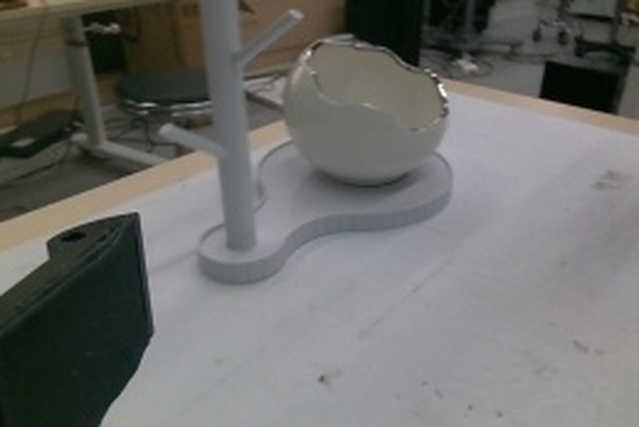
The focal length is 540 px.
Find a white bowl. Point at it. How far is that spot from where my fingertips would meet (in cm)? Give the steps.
Where the fingertips would meet: at (399, 237), depth ≈ 11.2 cm
White bowl: at (378, 127), depth ≈ 38.2 cm
Ahead = object depth - fingertip depth = 38.2 - 11.2 = 27.0 cm
Right of the fingertips ≈ 1.1 cm
Down from the fingertips ≈ -6.2 cm
Total distance = √(ahead² + right² + down²) = √(27.0² + 1.1² + (-6.2)²) = 27.7 cm
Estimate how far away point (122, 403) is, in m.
0.251
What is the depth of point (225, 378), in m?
0.267
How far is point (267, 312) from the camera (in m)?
0.313
